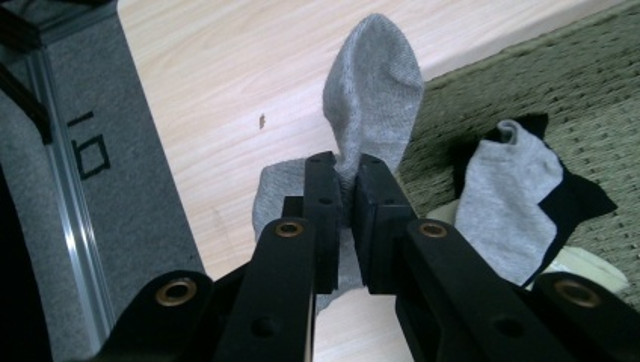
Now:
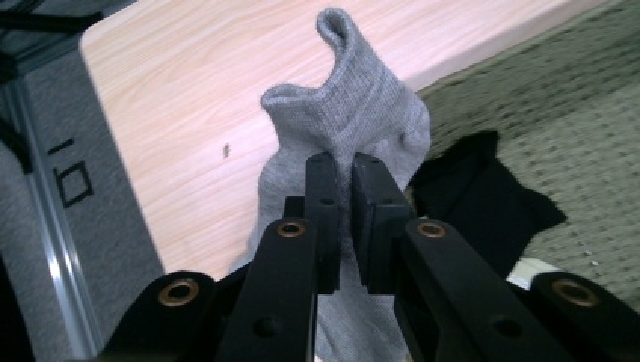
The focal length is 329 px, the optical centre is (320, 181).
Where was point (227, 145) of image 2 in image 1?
[262, 116]
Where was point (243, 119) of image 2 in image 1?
[280, 91]
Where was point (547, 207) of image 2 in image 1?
[596, 195]
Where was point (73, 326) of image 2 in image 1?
[86, 296]
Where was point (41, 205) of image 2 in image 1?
[59, 176]
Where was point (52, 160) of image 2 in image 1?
[71, 132]
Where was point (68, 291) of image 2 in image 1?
[83, 262]
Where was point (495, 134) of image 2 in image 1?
[545, 118]
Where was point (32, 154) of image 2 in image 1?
[52, 125]
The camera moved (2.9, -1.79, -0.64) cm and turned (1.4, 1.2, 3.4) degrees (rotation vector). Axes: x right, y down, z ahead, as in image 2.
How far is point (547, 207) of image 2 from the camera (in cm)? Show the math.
Match in image 1: (596, 195)
Lens distortion: small
With the camera's turn undone = (596, 195) rotated by (-1.4, -1.2, -3.4) degrees = (585, 187)
Shift in x = 585 - 547 = 38 px
Pixels from centre = 585 - 320 = 265 px
Depth = (focal length * move right - pixels from centre * move ahead) / shift = (329 * 2.9 - 265 * (-0.64)) / 38 = (954.1 - (-169.6)) / 38 = 1123.7 / 38 = 29.6 cm
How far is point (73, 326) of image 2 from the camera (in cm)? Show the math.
Match in image 1: (86, 296)
Lens distortion: small
With the camera's turn undone = (86, 296) rotated by (-1.4, -1.2, -3.4) degrees = (81, 321)
Shift in x = 81 - 73 = 8 px, too small to triangulate
Depth by eye: about 99.1 cm
